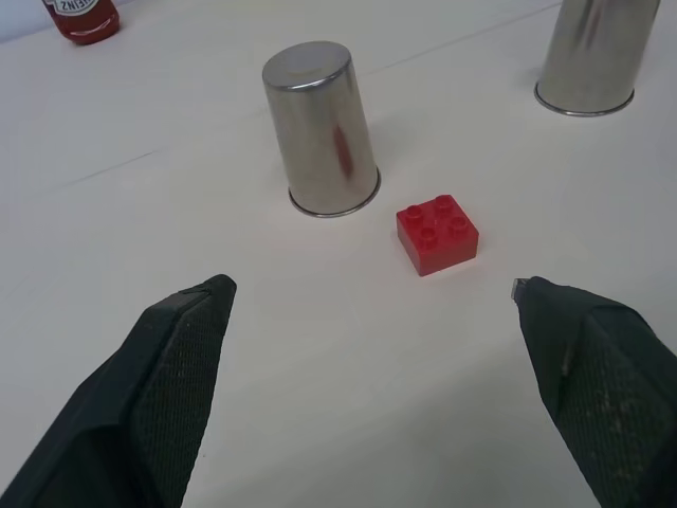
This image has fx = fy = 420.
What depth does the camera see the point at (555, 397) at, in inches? 3.2 inches
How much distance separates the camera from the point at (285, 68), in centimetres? 20.6 centimetres
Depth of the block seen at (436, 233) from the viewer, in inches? 7.8 inches
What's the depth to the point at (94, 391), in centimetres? 6.0 centimetres
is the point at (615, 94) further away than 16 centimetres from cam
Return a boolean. true
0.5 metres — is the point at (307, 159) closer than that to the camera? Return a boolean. true
